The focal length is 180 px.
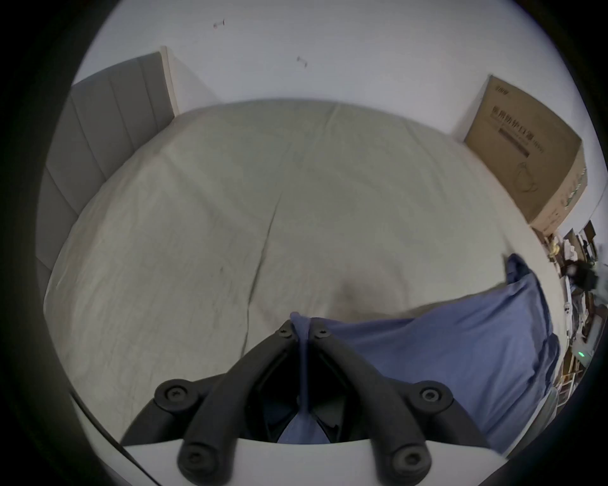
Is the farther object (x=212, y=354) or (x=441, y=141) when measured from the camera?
(x=441, y=141)

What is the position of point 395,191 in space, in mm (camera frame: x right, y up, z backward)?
(149, 85, -261)

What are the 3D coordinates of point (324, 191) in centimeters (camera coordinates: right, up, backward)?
(2.8, 7.4, -24.5)

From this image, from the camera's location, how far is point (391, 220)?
22.6 cm

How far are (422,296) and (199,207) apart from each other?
1.000 feet

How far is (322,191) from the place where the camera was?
0.24 meters

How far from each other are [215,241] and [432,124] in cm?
103.4

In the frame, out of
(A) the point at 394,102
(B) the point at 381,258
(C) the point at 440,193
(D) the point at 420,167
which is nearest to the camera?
(B) the point at 381,258

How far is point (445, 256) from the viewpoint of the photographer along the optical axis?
199mm

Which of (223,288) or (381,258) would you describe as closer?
(223,288)

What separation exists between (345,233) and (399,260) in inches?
2.85

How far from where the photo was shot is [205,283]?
16.4cm

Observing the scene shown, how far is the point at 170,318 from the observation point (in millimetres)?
139

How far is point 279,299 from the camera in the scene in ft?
0.53

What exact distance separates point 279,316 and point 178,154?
41.0 centimetres

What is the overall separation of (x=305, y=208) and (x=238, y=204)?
0.09 m

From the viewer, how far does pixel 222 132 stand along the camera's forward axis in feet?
1.19

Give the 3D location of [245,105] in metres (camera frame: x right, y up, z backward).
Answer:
(-0.227, 0.531, -0.529)

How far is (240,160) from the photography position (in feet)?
0.93

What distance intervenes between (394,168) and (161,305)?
16.54 inches

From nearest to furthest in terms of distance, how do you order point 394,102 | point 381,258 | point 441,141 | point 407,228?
1. point 381,258
2. point 407,228
3. point 441,141
4. point 394,102

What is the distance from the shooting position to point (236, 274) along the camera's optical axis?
6.77 inches
